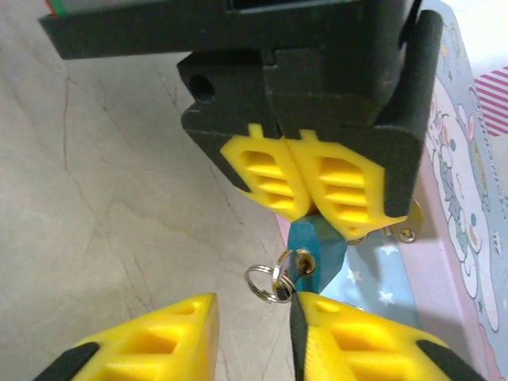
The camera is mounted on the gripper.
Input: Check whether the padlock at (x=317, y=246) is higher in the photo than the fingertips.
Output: Yes
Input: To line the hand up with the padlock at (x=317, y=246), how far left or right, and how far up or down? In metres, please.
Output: Right by 0.020 m, up by 0.013 m
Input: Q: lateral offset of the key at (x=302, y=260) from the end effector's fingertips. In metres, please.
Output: Right by 0.015 m
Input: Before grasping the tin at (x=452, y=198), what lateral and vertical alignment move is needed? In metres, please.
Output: Right by 0.079 m, up by 0.015 m
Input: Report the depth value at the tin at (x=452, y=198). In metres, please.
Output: ~0.123 m
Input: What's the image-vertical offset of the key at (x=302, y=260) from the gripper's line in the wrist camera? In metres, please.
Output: Up by 0.008 m
